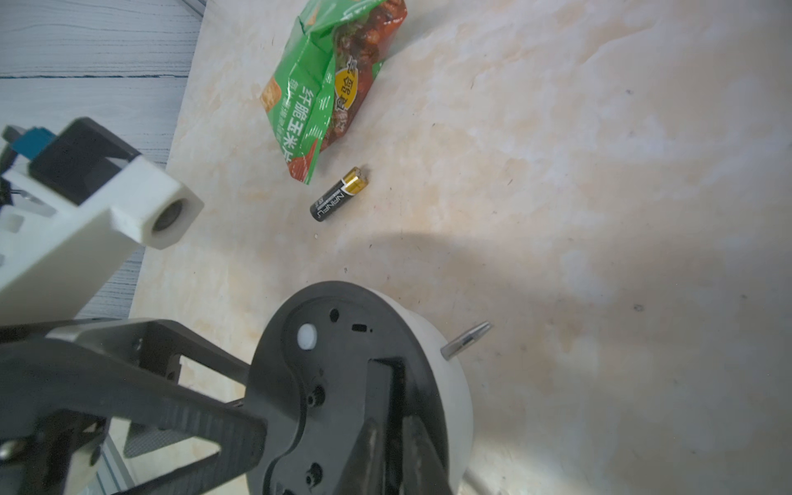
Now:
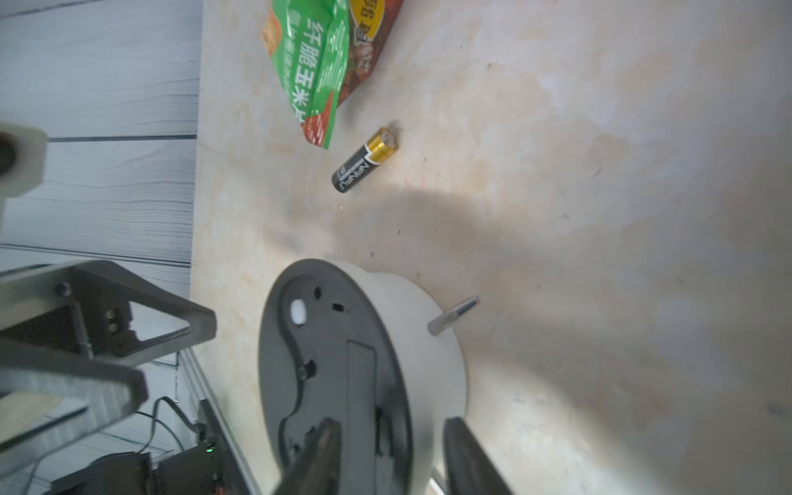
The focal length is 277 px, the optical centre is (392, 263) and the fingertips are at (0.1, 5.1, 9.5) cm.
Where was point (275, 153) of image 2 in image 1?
[250, 200]
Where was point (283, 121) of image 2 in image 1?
[261, 173]
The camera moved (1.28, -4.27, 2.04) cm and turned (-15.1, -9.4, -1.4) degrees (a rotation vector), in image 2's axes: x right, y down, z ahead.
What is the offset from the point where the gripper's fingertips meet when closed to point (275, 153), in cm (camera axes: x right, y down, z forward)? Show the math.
In image 1: (250, 200)
Lens distortion: small
Without the rotation = (250, 200) rotated by (15.1, 9.4, 1.4) degrees = (295, 121)
Disparity in y = 121 − 153 = -32 px
Pixels from centre = 121 − 263 = -142 px
Depth = (focal length × move down − pixels from centre × move ahead) ÷ disparity = (277 × (-4.27) − (-142) × 2.04) ÷ (-32) = (-1182.79 − (-289.68)) ÷ (-32) = -893.11 ÷ (-32) = 27.9 cm
Right of the camera ≈ -11.7 cm
Down from the camera ≈ -10.2 cm
Offset = (right, down, depth) − fingertips = (-11.7, -10.2, 27.9) − (0.1, 5.1, 9.5) = (-11.8, -15.3, 18.4) cm
Between the fingers? no
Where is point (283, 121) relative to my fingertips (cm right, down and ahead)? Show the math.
In image 1: (261, 173)
Lens distortion: small
Without the rotation = (261, 173) rotated by (15.1, 9.4, 1.4) degrees = (303, 89)
Disparity in y = 89 − 121 = -32 px
Pixels from centre = 89 − 263 = -174 px
Depth = (focal length × move down − pixels from centre × move ahead) ÷ disparity = (277 × (-4.27) − (-174) × 2.04) ÷ (-32) = (-1182.79 − (-354.96)) ÷ (-32) = -827.83 ÷ (-32) = 25.9 cm
Right of the camera ≈ -10.2 cm
Down from the camera ≈ -12.3 cm
Offset = (right, down, depth) − fingertips = (-10.2, -12.3, 25.9) − (0.1, 5.1, 9.5) = (-10.3, -17.4, 16.4) cm
Between the fingers? no
